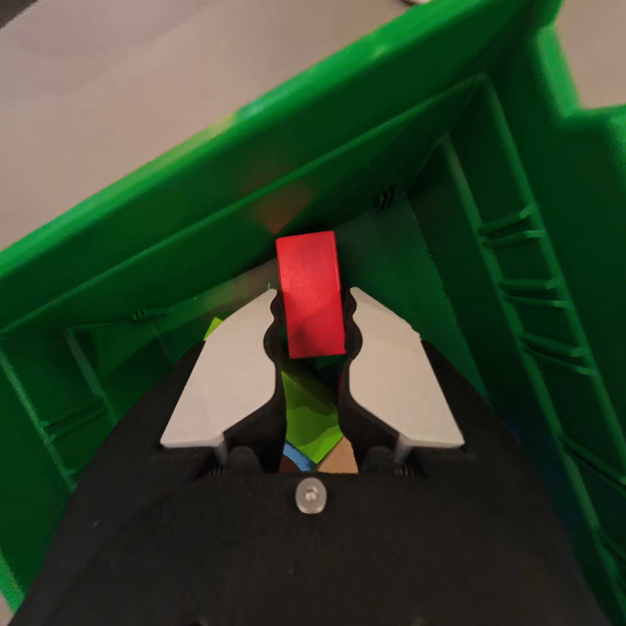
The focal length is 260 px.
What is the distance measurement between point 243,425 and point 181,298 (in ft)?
0.412

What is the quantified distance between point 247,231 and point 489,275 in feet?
0.335

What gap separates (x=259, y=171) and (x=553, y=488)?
7.62 inches

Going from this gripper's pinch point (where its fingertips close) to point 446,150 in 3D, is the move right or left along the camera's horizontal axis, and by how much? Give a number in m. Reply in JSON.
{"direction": "right", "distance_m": 0.051}

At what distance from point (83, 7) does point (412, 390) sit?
28.2 centimetres

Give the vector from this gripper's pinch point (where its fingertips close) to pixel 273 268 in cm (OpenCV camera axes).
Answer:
(-2.5, -1.8, 2.3)

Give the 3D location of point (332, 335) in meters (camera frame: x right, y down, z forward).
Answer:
(0.010, 0.011, 0.131)

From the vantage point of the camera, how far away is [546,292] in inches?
3.36

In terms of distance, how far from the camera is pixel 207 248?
0.367 ft

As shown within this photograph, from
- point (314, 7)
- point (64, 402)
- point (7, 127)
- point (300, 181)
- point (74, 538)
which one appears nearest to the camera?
point (74, 538)

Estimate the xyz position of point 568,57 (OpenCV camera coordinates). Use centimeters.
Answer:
(13.1, -13.1, 13.4)

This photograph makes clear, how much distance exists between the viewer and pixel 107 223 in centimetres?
7.2

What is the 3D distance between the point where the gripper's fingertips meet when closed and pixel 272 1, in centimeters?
16.7

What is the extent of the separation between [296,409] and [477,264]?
0.111m

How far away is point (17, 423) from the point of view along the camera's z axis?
0.342 feet

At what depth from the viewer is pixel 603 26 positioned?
131mm

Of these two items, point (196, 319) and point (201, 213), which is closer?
point (201, 213)

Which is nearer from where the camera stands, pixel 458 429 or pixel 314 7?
pixel 458 429

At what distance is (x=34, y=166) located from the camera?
0.179 metres

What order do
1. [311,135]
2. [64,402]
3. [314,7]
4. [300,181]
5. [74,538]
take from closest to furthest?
1. [74,538]
2. [311,135]
3. [300,181]
4. [64,402]
5. [314,7]

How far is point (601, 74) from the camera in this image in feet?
0.438

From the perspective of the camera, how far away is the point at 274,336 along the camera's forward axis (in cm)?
10.3

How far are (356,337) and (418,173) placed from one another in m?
0.091

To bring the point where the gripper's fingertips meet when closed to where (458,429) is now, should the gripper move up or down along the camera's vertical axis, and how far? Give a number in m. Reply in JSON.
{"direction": "down", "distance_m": 0.039}

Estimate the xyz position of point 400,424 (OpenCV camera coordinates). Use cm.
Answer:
(2.2, 2.8, 6.5)

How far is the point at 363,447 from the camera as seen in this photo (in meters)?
0.072

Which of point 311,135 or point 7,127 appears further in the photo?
point 7,127
